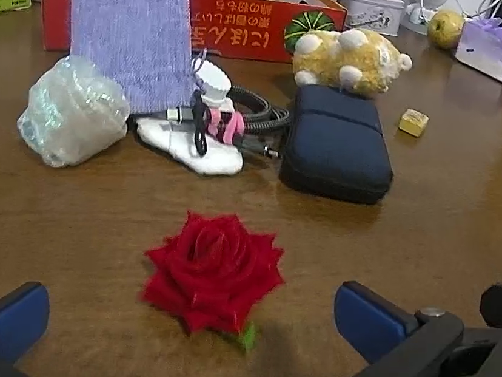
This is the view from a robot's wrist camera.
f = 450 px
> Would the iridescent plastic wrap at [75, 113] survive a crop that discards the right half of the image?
Yes.
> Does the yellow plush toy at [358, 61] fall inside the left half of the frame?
No.
